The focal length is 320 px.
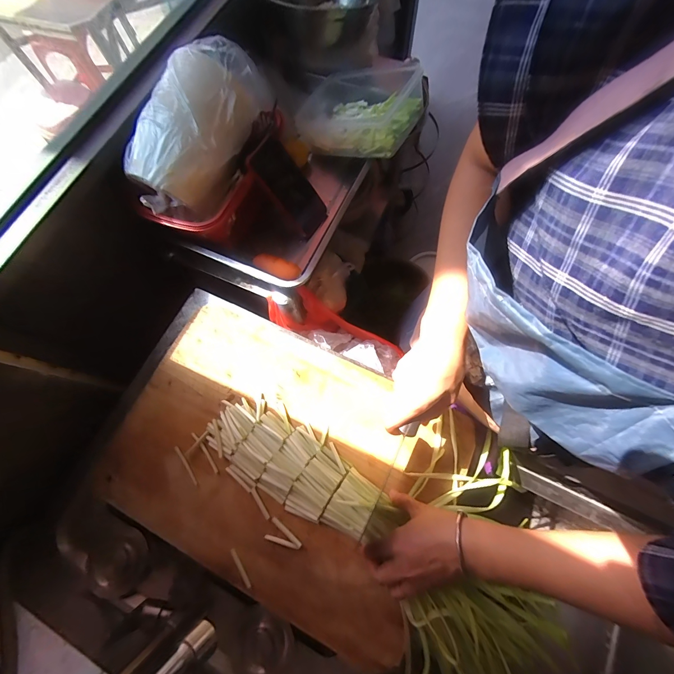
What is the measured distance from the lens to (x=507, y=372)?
25.6 centimetres

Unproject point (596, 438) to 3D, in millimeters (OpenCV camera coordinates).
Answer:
(179, 70, 218)

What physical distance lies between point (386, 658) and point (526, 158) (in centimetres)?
53.9

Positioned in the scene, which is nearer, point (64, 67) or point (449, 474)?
point (449, 474)

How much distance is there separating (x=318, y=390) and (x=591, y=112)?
41.2 cm

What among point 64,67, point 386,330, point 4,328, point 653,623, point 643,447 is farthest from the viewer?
point 64,67

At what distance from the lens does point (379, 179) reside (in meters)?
0.968

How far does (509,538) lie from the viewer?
318 mm

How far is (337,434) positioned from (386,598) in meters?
0.208

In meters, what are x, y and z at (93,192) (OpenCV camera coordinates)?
(-0.353, -0.210, 0.458)

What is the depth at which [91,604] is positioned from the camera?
1.417ft

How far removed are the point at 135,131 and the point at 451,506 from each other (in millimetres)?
668

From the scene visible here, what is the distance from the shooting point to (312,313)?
25.62 inches

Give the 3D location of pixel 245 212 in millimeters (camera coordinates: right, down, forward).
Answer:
(-180, -244, 621)

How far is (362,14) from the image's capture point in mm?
594

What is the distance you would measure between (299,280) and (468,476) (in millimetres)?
385

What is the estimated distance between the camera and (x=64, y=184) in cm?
43.0

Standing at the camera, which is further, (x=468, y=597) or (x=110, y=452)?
(x=110, y=452)

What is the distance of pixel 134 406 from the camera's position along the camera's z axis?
0.501 m

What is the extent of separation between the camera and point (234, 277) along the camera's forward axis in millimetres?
587

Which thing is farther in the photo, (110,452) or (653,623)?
(110,452)

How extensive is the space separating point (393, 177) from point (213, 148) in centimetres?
72.9

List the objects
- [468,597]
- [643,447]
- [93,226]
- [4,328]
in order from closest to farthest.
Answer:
[643,447], [468,597], [4,328], [93,226]
